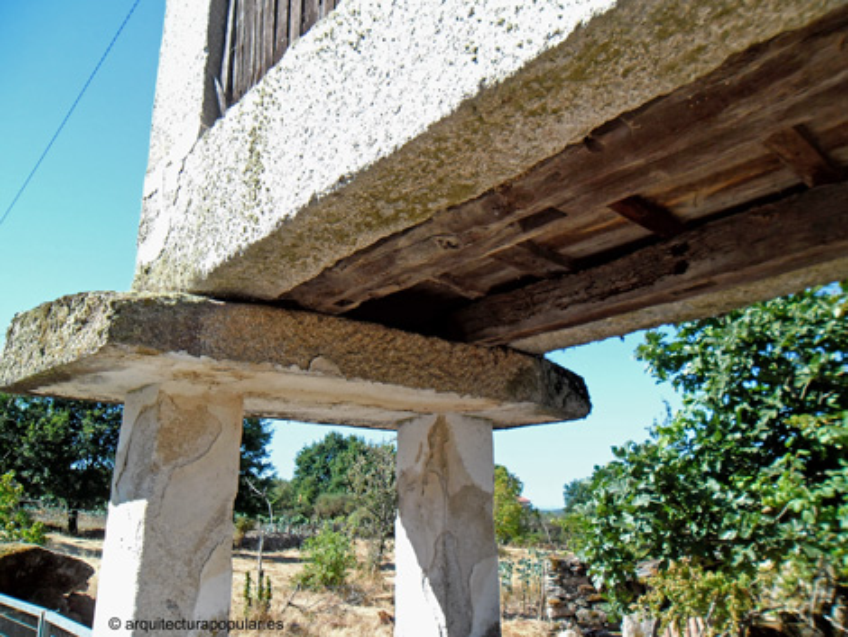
Test: the wooden crossbeam seen at x=648, y=215 width greater than 0.058 metres? (yes/no) yes
